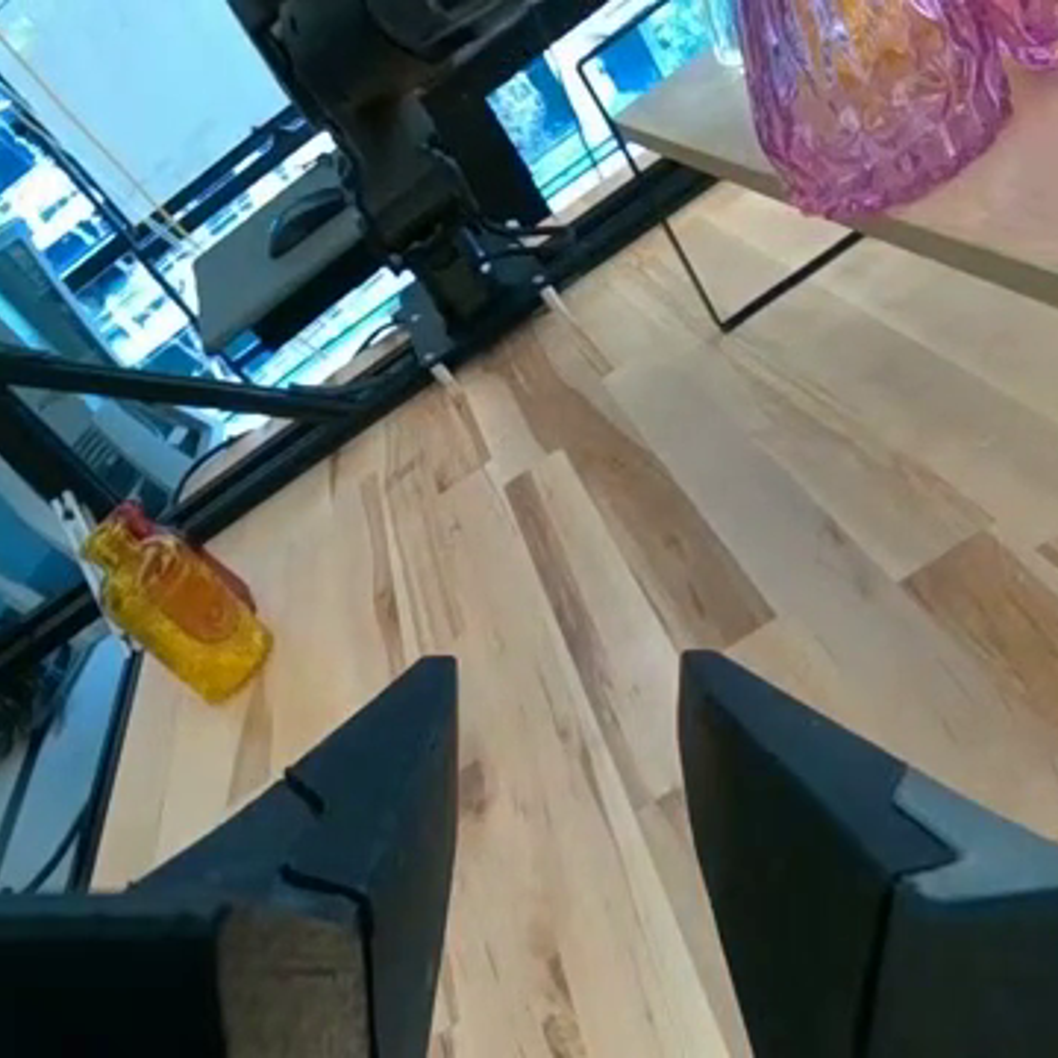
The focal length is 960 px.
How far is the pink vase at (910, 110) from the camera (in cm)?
27.4
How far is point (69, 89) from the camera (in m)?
3.19
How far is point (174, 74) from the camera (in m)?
3.20
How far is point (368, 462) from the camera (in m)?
0.76
